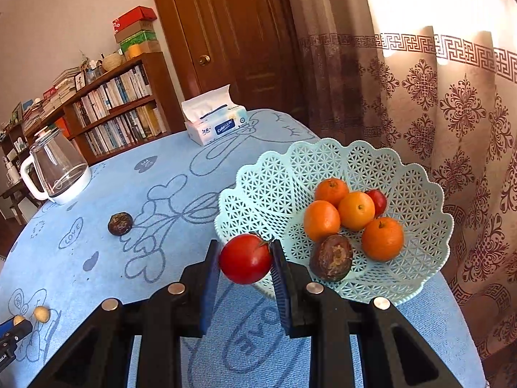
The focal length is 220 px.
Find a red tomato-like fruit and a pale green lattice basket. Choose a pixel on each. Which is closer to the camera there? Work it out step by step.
Red tomato-like fruit: at (245, 258), depth: about 10.9 cm
Pale green lattice basket: at (275, 186), depth: about 25.7 cm
Compare the depths: 10.9 < 25.7
Closer to the camera: red tomato-like fruit
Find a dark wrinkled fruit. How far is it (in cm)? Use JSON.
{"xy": [331, 257], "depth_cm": 16.2}
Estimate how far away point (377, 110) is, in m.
0.76
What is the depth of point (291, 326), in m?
0.07
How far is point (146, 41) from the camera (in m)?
1.01
